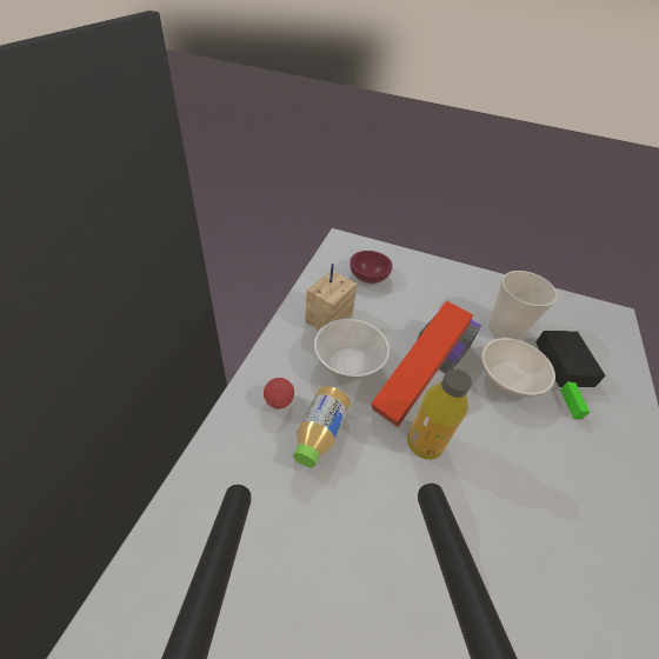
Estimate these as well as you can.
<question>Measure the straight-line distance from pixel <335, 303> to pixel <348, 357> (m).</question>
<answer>0.09</answer>
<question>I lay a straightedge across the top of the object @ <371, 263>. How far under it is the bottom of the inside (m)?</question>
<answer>0.03</answer>
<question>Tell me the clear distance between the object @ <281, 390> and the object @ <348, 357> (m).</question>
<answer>0.05</answer>
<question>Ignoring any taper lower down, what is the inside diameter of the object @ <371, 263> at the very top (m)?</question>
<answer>0.07</answer>
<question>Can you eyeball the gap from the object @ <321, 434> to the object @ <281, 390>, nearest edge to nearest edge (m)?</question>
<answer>0.03</answer>
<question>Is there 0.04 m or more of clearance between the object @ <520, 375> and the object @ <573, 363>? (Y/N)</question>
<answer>N.</answer>
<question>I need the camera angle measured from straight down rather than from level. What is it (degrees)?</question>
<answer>43</answer>
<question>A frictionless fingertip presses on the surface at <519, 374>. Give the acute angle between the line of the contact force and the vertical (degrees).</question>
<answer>1</answer>
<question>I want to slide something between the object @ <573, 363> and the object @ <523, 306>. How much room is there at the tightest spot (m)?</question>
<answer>0.02</answer>
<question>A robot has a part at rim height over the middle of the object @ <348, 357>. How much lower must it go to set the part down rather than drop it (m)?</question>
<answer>0.04</answer>
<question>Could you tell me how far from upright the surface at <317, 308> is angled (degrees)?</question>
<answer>0</answer>
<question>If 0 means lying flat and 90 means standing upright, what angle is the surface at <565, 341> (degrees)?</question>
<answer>0</answer>
